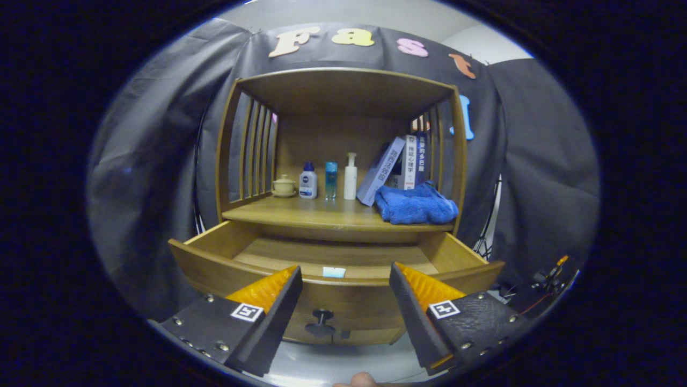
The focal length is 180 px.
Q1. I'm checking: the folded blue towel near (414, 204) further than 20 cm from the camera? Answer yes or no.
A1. yes

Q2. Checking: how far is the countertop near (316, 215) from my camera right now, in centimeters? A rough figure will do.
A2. around 40 cm

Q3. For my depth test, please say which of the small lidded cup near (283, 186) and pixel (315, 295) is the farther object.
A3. the small lidded cup near (283, 186)

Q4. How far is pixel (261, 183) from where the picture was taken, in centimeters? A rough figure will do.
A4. around 56 cm

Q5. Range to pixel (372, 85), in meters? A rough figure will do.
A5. around 0.35 m

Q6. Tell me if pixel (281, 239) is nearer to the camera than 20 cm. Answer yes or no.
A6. no

